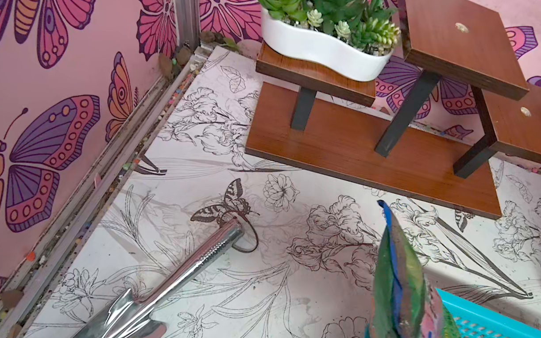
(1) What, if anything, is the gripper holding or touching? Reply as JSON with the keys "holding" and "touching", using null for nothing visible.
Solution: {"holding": null, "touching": null}
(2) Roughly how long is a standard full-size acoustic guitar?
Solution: About 1 metre
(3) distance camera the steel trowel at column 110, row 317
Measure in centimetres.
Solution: 32.6
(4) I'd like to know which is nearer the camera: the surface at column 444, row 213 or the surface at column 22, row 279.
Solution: surface at column 22, row 279
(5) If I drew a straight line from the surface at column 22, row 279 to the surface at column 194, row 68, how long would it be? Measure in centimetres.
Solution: 37.9
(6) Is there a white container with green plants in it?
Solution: Yes, there is.
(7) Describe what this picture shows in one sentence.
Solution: A shiny metal tool and a tiered wooden stand with a white planter of succulents sit on a floral-patterned surface, beside pink coverings printed with butterflies.
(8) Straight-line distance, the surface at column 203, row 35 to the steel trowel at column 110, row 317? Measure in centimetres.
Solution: 49.1
